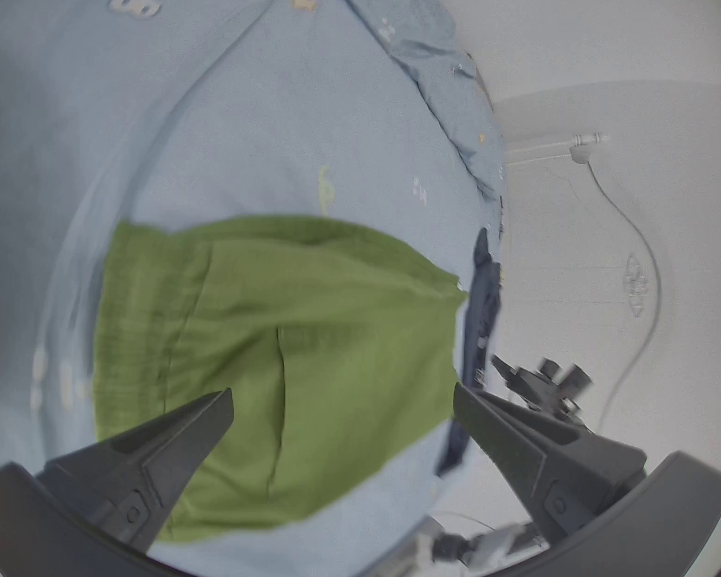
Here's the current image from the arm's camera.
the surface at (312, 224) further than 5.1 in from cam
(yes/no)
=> yes
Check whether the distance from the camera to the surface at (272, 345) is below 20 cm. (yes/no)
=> yes
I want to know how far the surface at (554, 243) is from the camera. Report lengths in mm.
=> roughly 828 mm
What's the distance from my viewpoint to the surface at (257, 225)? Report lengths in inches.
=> roughly 5.6 in
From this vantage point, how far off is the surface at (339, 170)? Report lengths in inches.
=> roughly 8.7 in
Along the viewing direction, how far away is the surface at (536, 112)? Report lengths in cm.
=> roughly 100.8 cm
